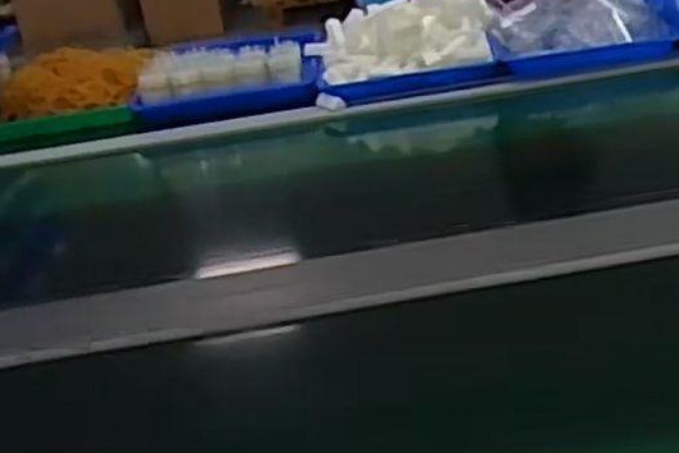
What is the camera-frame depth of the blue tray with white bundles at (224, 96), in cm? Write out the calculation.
Opposite edges: (135, 100), (321, 71)
Real span across the line of sight ≈ 26.0 cm
Apparent span = √((321 - 135)² + (100 - 71)²) = 188 px
Focal length ≈ 930 px
Depth = focal length · real span / apparent span = 930 · 26.0 / 188 = 128.6 cm
